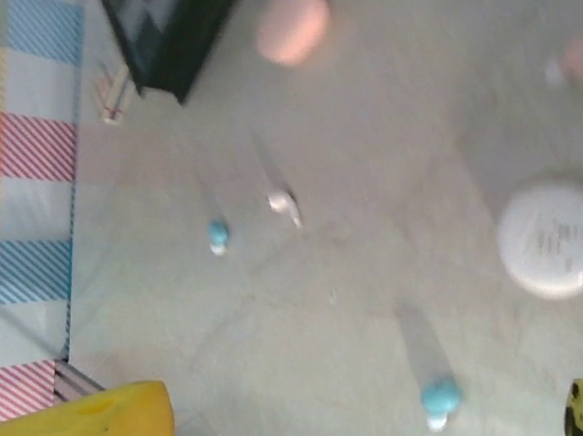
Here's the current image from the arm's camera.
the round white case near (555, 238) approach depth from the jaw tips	4.6 inches.
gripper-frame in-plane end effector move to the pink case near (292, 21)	Left by 1.9 inches, up by 2.1 inches.
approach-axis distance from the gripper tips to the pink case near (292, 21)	10.9 inches.
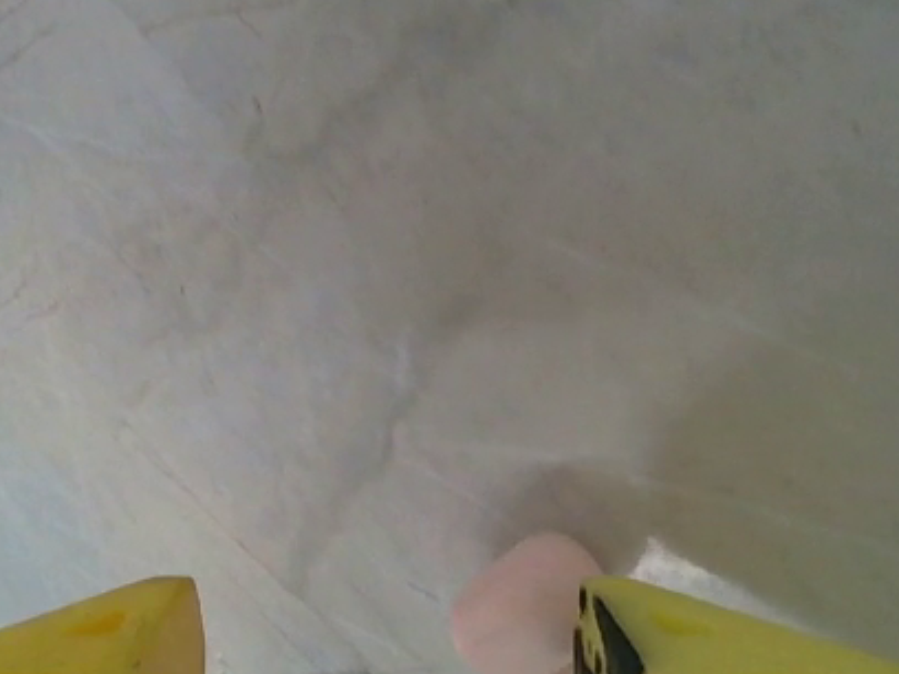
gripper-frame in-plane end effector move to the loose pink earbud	Right by 0.7 inches, down by 0.3 inches.
